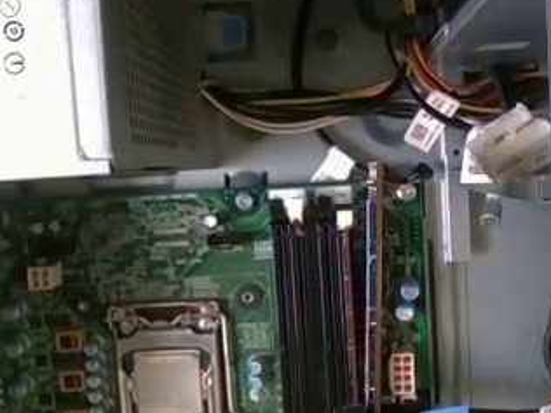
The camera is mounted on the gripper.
Pixel (68, 110) has a depth from the camera of 6.6 in.
Seen from the camera, of pixel (28, 175) and pixel (115, 349) the further one is pixel (115, 349).
Of pixel (9, 162) and pixel (330, 178), the one nearer the lens is pixel (9, 162).
Of the two, pixel (529, 145) and pixel (170, 384), the farther is pixel (170, 384).
